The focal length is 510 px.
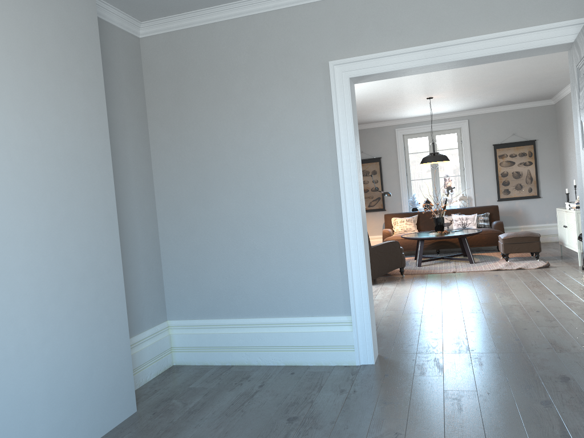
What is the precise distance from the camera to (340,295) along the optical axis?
372cm

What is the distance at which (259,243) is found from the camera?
3875 millimetres

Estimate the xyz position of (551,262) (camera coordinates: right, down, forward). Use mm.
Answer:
(3832, 684, 7460)

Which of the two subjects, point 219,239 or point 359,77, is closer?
point 359,77

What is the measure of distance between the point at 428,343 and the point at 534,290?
90.8 inches

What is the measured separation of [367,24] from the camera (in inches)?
140

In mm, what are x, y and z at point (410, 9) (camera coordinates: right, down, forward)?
(818, -1419, 3480)

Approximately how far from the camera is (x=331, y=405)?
2992 mm

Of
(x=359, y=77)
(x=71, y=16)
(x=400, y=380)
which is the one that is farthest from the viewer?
(x=359, y=77)

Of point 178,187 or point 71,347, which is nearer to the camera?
point 71,347

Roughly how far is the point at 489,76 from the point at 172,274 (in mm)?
5408

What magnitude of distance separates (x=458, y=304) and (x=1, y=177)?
4423 millimetres

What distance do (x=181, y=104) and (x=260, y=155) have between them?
0.79 m

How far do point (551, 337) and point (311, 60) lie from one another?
2798 mm

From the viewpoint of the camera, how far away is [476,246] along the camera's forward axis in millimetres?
8991

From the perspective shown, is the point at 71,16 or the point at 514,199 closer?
the point at 71,16

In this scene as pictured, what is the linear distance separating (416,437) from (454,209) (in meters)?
7.81

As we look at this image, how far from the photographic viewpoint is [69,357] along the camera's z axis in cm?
266

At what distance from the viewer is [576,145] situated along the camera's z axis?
11.1 feet

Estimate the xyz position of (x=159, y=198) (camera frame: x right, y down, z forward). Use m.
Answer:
(-1.07, -0.14, 4.10)

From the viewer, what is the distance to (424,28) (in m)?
3.46

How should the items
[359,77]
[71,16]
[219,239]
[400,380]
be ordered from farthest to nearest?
[219,239], [359,77], [400,380], [71,16]

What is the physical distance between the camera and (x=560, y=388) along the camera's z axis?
2.94m
